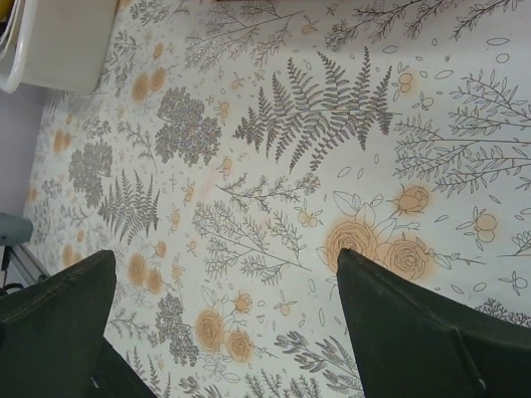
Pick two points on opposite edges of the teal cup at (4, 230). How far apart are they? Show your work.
Real span ≈ 6.1 cm
Endpoints: (4, 213), (4, 245)
Span in the image = 245 − 213 = 32 px
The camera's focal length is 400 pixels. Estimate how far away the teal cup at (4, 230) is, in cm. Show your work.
Depth = focal length × real span ÷ span in the image = 400 × 6.1 ÷ 32 = 76.2 cm
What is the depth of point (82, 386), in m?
0.115
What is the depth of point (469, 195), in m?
0.235
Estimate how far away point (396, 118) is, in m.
0.271
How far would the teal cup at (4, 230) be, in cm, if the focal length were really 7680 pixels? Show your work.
Depth = focal length × real span ÷ span in the image = 7680 × 6.1 ÷ 32 = 1464.0 cm
